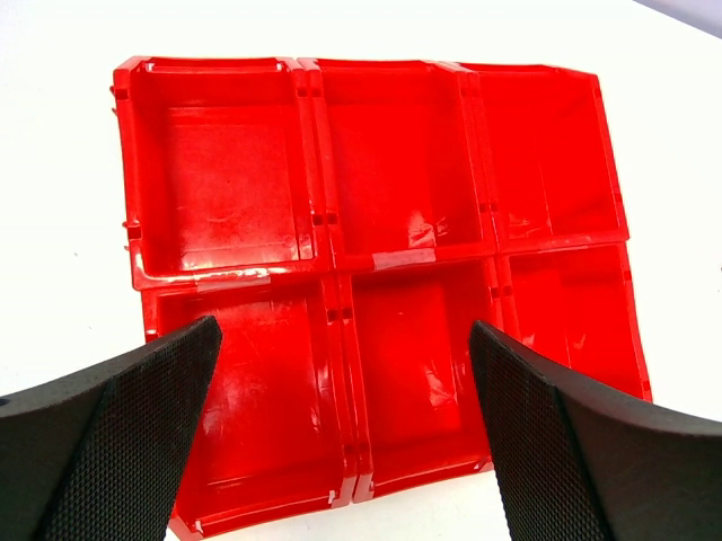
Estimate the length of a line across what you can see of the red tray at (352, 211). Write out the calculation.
True size: about 35.4 cm
Edges: (143, 302), (626, 226)
Size in pixels = sqrt((626 - 143)^2 + (302 - 226)^2) = 489 px
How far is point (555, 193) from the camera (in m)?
0.408
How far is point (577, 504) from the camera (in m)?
0.078
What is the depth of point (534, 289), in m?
0.411
